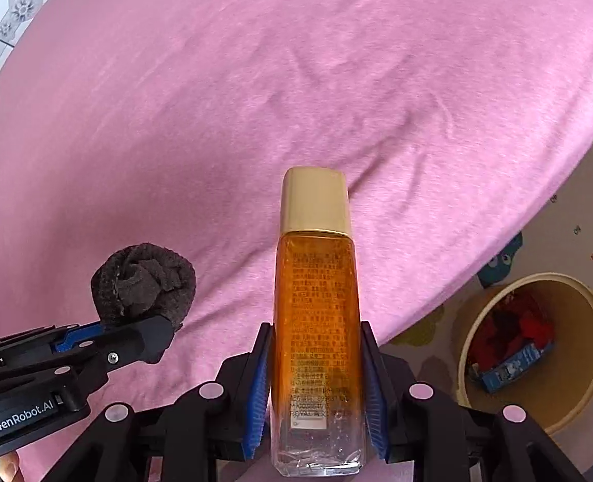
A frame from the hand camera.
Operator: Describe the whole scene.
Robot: A black gripper with blue pads is around a clear bottle of amber liquid, above a surface covered in pink fabric. To the left, a second gripper is at a crumpled dark cloth. At the lower right, a round bin on the floor holds something red and something blue.
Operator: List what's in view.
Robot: In view are black gripper parts with blue pads, a bottle with a gold-coloured cap, a crumpled dark cloth, a pink fabric cover, and a round bin with red and blue items inside.
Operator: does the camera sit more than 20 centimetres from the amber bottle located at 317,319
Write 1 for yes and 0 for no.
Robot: 0
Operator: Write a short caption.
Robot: A robot gripper holds a bottle of amber liquid over a pink cloth surface.
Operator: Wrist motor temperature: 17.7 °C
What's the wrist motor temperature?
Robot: 17.7 °C
